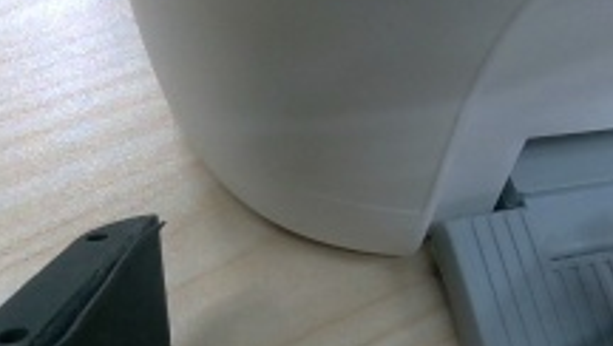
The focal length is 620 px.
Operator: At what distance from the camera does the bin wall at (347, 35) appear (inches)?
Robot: Approximately 2.9 inches.
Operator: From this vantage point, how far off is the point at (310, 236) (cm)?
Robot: That's 11.8 centimetres.
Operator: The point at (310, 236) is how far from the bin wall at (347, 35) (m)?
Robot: Approximately 0.053 metres.
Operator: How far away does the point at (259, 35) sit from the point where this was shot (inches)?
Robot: Approximately 3.1 inches.
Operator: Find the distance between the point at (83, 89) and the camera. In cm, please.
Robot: The depth is 14.8 centimetres.
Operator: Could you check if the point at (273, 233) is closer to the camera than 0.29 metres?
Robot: Yes.
